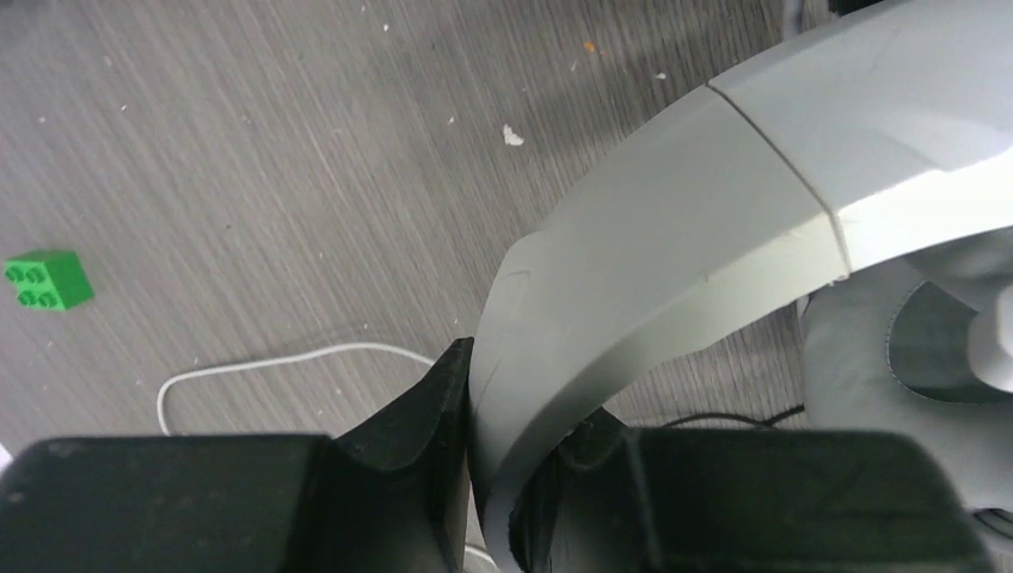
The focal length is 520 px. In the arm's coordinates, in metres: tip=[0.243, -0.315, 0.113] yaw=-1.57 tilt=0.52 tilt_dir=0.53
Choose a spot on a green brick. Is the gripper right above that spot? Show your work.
Green brick: pixel (47, 277)
Spot straight below the gripper: (560, 244)
Gap right in the image ≈ -0.300 m
Gap up in the image ≈ -0.040 m
Image right, in the arm's axes = (cos(yaw), sin(yaw)) = (cos(-1.57), sin(-1.57)) = (0.001, -1.000)
Image up, in the arm's axes = (-sin(yaw), cos(yaw)) = (1.000, 0.001)
Move = gap right × image right + gap up × image up = -0.300 × (0.001, -1.000) + (-0.040) × (1.000, 0.001) = (-0.040, 0.300) m
New position = tip + move = (0.243, -0.315) + (-0.040, 0.300) = (0.203, -0.015) m
Distance to move = √((-0.040)² + 0.300²) = 0.303 m
Lined up (within 0.02 m)? 0.303 ≥ 0.02, so no
